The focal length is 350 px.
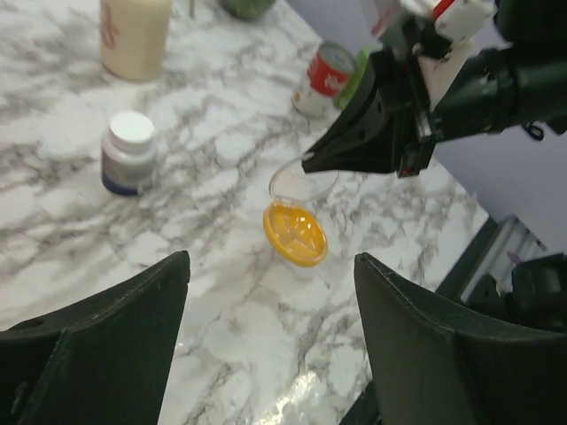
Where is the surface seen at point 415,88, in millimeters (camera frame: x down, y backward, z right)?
(-82, -220, 83)

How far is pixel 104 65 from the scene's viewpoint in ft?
1.488

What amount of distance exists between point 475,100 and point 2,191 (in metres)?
0.410

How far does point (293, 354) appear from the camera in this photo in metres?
0.362

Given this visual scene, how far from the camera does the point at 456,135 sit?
0.827 feet

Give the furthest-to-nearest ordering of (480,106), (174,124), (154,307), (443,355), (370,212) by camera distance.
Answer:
1. (370,212)
2. (174,124)
3. (480,106)
4. (154,307)
5. (443,355)

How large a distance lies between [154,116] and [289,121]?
0.208m

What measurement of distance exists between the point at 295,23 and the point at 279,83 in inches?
9.08

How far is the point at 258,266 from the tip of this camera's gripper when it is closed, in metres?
0.253

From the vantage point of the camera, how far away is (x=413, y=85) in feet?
0.724

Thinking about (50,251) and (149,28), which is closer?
(50,251)

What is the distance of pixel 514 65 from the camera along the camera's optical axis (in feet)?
0.743

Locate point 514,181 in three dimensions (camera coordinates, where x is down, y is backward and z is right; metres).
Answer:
(-0.067, -0.661, 0.440)

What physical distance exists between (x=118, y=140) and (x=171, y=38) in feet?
1.037

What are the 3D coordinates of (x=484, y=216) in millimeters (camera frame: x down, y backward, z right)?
(0, -658, 379)

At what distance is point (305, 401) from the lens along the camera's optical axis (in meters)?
0.342

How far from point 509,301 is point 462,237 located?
0.168 meters

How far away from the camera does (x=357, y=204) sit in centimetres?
52.3

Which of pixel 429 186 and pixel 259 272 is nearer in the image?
pixel 259 272

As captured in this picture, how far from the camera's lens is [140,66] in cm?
44.3

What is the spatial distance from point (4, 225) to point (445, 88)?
1.231 ft

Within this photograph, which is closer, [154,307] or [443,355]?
[443,355]

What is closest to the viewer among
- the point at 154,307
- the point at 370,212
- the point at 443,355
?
the point at 443,355

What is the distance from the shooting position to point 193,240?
0.381 metres

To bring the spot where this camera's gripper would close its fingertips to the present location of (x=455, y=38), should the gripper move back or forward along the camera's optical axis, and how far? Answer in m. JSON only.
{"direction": "forward", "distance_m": 0.028}

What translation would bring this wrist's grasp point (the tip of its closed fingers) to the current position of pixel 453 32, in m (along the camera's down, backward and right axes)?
(-0.112, -0.024, 0.091)

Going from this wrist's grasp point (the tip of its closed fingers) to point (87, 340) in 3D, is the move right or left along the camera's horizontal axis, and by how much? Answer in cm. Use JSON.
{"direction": "left", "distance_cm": 3.7}
